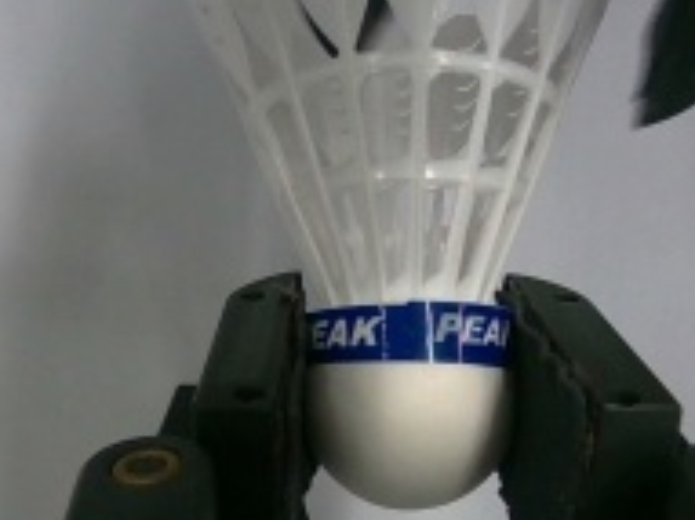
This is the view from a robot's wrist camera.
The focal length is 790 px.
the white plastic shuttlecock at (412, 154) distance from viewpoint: 8.0 centimeters
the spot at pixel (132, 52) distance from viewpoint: 21.1 centimeters
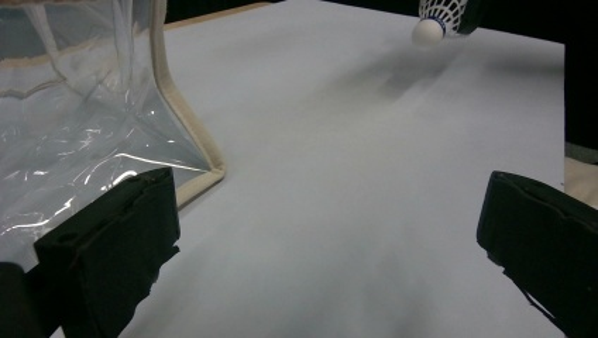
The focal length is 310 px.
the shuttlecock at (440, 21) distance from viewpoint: 26.3 centimeters
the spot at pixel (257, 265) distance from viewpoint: 15.2 centimeters
